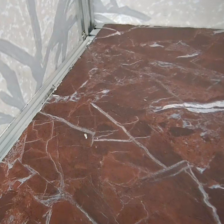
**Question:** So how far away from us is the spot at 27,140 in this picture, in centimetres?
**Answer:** About 28.3cm.

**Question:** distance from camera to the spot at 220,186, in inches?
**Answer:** About 9.8in.

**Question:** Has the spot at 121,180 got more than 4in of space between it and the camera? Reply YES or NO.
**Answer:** YES.

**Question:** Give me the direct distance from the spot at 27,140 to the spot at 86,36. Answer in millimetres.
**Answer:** About 338mm.

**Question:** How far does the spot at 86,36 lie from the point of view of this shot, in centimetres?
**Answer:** About 53.1cm.

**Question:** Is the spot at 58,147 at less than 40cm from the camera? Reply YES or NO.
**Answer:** YES.

